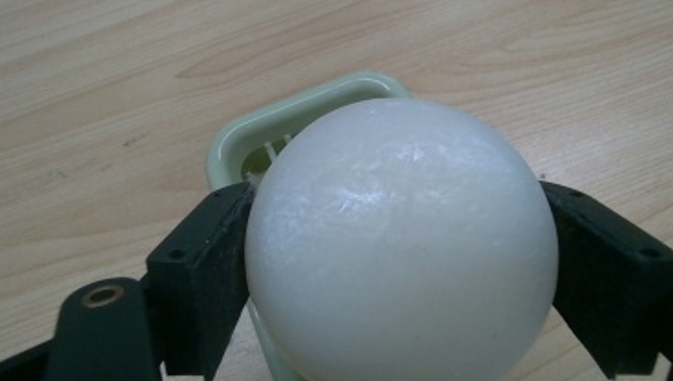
Question: please estimate depth for the smooth white ball at <402, 254>
Reply in plain English.
Answer: Estimated at 0.070 meters.

Question: Give me the range from the camera to the point at <610, 318>. Reply in plain English.
Answer: Approximately 0.071 meters.

Question: The point at <201, 336> vs the point at <254, 113>: is the first one nearer the camera?
Answer: yes

Question: Please report the distance between the lens and the point at <504, 159>. Reply in plain English.
Answer: It's 0.078 meters away.

Question: Checking: how far is the point at <68, 46> from my camera right now? Reply in plain English.
Answer: Roughly 0.211 meters from the viewpoint.

Question: For the point at <90, 110> and the point at <436, 135>, whose distance to the camera is larger? Reply in plain English.
Answer: I think the point at <90, 110>.

